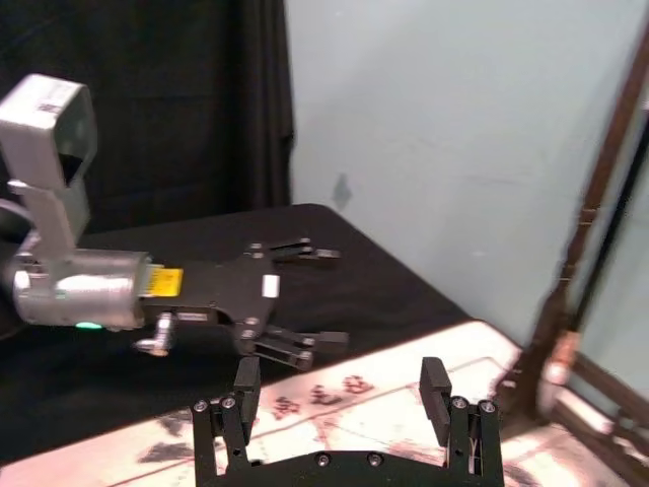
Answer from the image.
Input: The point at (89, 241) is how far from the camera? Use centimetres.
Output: Approximately 64.3 cm.
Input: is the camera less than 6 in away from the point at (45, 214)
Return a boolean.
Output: False
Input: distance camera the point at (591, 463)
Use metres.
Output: Approximately 0.311 m.
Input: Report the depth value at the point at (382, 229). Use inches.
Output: Approximately 25.6 in.
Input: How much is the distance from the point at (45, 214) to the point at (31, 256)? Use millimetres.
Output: Approximately 50 mm.
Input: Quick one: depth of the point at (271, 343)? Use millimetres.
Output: Approximately 272 mm.
